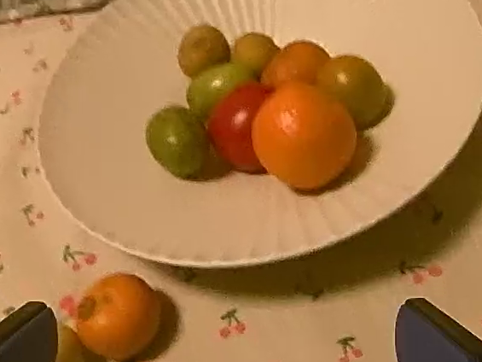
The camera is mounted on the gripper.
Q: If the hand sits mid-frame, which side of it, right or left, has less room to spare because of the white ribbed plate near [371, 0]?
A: right
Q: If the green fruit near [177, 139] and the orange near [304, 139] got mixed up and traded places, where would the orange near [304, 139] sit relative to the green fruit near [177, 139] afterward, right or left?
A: left
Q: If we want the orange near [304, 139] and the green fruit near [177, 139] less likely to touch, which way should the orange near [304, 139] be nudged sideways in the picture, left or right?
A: right
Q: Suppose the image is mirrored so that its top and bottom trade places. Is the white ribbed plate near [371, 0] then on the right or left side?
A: right
